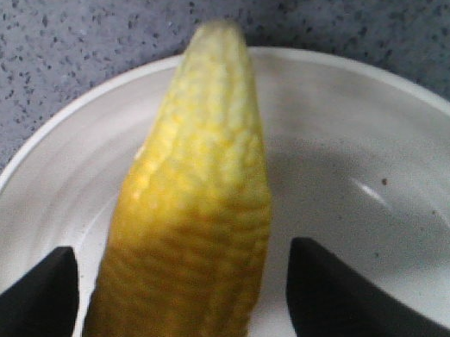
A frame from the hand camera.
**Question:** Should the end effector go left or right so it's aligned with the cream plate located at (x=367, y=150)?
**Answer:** Right

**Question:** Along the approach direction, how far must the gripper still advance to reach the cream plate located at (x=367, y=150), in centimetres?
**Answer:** 2.0 centimetres

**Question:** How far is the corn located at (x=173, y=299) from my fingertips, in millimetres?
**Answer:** 22 millimetres

